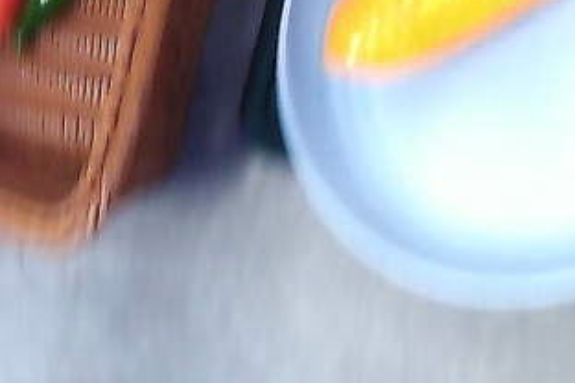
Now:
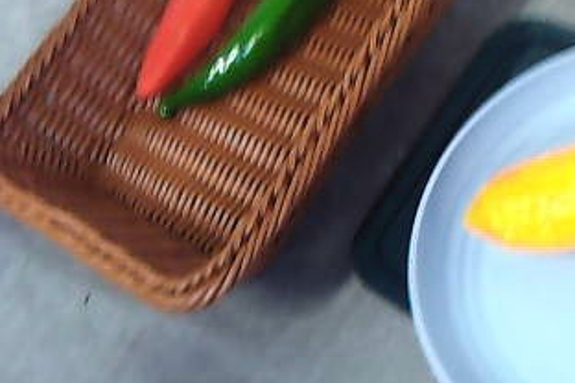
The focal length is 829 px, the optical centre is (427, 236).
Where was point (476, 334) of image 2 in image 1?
[383, 172]
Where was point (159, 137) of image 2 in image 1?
[27, 68]
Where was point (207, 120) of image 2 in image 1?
[63, 33]
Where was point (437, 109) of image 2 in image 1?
out of view
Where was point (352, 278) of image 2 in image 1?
[255, 150]
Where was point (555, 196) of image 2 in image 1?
out of view
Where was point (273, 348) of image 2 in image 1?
[202, 249]
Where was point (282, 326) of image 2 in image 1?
[204, 224]
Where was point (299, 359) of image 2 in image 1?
[229, 252]
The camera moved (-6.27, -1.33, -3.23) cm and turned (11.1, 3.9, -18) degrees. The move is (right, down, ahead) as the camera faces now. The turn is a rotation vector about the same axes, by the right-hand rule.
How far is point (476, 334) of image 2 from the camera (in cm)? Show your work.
In image 1: (383, 172)
Lens distortion: small
Corrected for the turn = (383, 172) rotated by (-11.1, -3.9, 18) degrees = (324, 311)
Disparity in x = 324 - 476 = -152 px
Pixels from centre = 324 - 427 = -103 px
Depth = (focal length * move right - pixels from centre * move ahead) / disparity = (829 * (-6.27) - (-103) * (-3.23)) / (-152) = (-5197.83 - 332.69) / (-152) = -5530.52 / (-152) = 36.4 cm
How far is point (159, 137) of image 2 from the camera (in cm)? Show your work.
In image 1: (27, 68)
Lens distortion: small
Corrected for the turn = (27, 68) rotated by (-11.1, -3.9, 18) degrees = (19, 102)
Disparity in x = 19 - 159 = -140 px
Pixels from centre = 19 - 427 = -408 px
Depth = (focal length * move right - pixels from centre * move ahead) / disparity = (829 * (-6.27) - (-408) * (-3.23)) / (-140) = (-5197.83 - 1317.84) / (-140) = -6515.67 / (-140) = 46.5 cm
